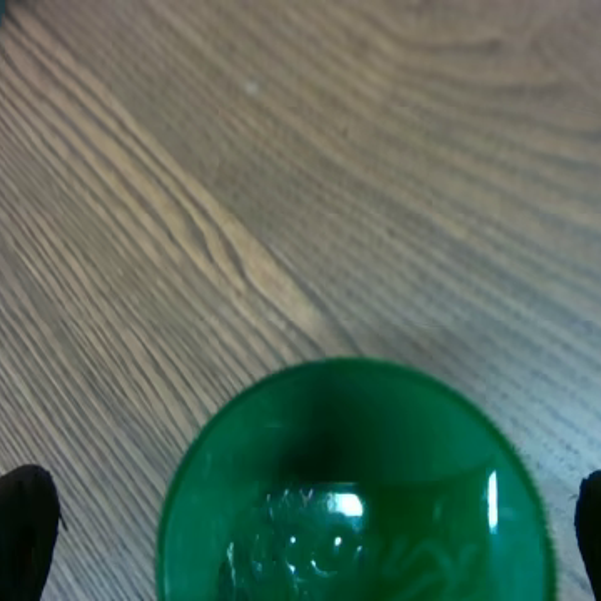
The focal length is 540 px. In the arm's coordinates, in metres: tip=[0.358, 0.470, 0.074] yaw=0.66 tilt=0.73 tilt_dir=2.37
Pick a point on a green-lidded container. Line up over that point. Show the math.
Green-lidded container: pixel (353, 493)
Going straight down, the gripper lands at: (319, 496)
Error right in the image ≈ 0.006 m
Error up in the image ≈ 0.001 m
Image right, in the arm's axes = (cos(yaw), sin(yaw)) = (cos(0.66), sin(0.66)) = (0.790, 0.613)
Image up, in the arm's axes = (-sin(yaw), cos(yaw)) = (-0.613, 0.790)
Move = error right × image right + error up × image up = 0.006 × (0.790, 0.613) + 0.001 × (-0.613, 0.790) = (0.004, 0.004) m
New position = tip + move = (0.358, 0.470) + (0.004, 0.004) = (0.362, 0.474) m
Distance to move = √(0.004² + 0.004²) = 0.006 m
Lined up to begin with (within 0.02 m)? 0.006 < 0.02, so yes
